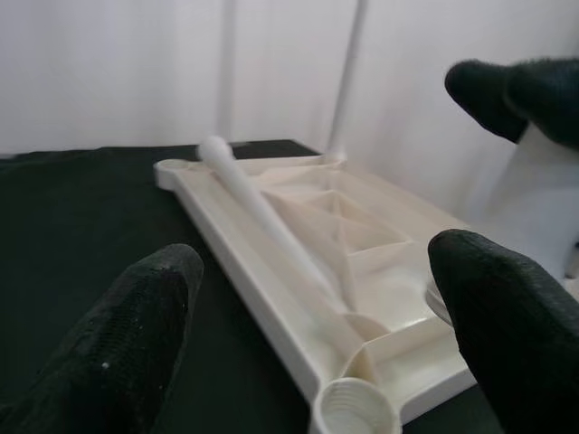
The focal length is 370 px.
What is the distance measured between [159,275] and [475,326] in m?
0.067

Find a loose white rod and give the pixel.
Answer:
(261,212)

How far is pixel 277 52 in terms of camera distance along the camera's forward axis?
81.4 centimetres

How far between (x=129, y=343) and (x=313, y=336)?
10.41 inches

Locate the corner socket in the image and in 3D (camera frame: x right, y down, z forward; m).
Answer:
(355, 409), at (0.042, 0.130, 0.248)

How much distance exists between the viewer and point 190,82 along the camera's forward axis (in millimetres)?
741

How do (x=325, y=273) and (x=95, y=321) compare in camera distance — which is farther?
(x=325, y=273)

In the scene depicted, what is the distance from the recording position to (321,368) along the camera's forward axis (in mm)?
280

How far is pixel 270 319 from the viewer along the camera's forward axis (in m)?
0.318

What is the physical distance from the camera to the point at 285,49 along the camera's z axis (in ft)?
2.692

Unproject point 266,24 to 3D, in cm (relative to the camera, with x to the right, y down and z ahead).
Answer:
(-5.5, -40.4, 77.5)

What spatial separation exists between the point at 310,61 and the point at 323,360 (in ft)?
2.452

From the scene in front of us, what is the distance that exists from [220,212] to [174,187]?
0.371 ft

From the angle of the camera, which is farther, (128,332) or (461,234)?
(461,234)

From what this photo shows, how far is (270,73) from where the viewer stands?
0.826 m

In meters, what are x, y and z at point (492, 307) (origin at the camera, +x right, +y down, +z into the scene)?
(0.039, 0.018, 0.071)

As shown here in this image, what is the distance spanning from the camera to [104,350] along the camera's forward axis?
5.9cm

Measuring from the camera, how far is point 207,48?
2.396ft
